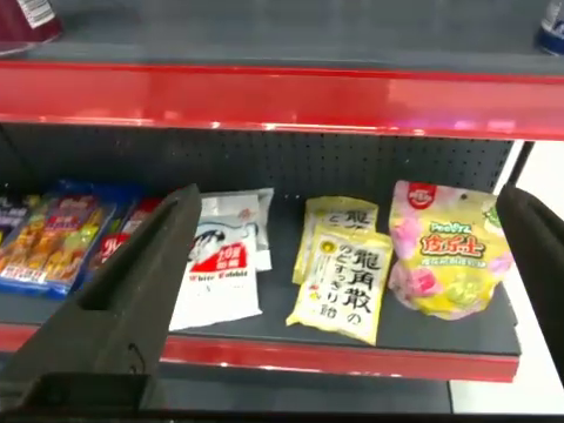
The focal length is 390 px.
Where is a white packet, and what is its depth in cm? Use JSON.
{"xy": [217, 294], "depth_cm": 59.3}
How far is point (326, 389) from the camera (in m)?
0.905
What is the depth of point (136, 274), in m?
0.089
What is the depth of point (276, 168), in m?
0.717
